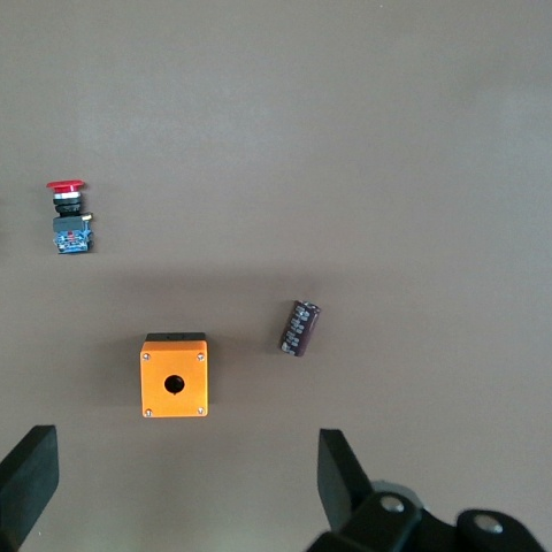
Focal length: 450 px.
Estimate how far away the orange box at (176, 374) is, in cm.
48.4
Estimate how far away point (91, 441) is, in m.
0.563
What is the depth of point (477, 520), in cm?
9.8
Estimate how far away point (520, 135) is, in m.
0.515
